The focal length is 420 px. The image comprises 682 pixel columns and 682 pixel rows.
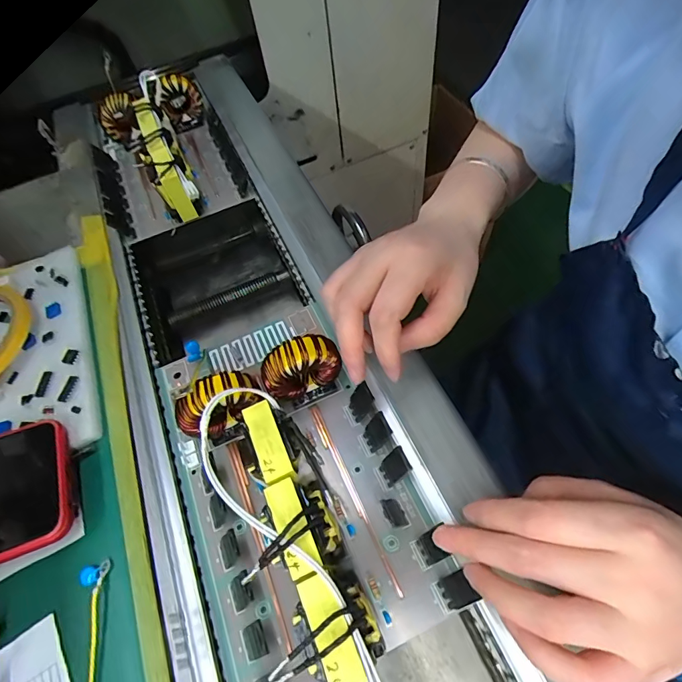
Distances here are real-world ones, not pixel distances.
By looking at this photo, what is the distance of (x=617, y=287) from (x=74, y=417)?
0.33m

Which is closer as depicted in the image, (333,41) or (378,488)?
(378,488)

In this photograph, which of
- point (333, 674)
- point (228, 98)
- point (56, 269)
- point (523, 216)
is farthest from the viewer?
point (228, 98)

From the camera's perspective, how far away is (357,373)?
0.787ft

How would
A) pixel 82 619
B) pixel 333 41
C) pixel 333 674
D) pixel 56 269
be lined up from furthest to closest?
pixel 333 41 → pixel 56 269 → pixel 82 619 → pixel 333 674

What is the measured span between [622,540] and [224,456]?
0.725 feet

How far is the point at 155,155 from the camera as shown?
1.239ft

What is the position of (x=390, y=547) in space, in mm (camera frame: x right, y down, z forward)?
(29, 119, 240)

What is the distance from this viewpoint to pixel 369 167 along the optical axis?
2.575 feet

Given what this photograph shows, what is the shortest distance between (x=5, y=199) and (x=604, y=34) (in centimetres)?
65.4

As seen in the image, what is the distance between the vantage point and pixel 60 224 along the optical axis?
0.62 m

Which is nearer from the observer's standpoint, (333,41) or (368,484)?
(368,484)

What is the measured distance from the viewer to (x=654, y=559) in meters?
0.16

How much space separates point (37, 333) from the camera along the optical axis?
31.6 centimetres

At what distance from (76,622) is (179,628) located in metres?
0.06

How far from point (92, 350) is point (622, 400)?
0.35 m

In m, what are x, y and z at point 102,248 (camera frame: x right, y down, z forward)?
(-0.209, -0.081, 0.366)

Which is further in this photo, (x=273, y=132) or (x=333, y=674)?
(x=273, y=132)

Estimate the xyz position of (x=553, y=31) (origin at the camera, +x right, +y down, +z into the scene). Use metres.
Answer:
(0.127, -0.185, 0.250)

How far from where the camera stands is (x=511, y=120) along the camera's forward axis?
0.32 meters

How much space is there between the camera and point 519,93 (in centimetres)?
29.8

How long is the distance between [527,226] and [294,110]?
421 mm

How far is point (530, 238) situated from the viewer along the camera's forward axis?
15.65 inches
